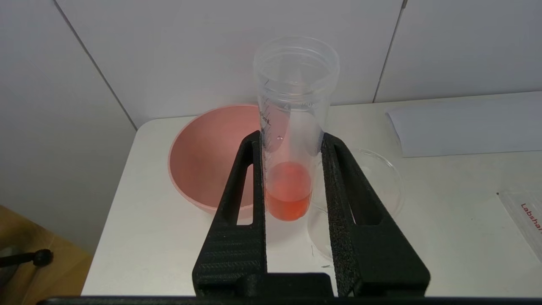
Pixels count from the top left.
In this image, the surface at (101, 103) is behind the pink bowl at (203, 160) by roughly 2.3in.
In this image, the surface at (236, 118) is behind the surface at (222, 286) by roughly 11.6in.
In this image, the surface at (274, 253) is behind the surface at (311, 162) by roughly 7.3in.
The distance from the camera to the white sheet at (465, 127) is 15.6in.
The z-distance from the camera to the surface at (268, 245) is 12.4in.
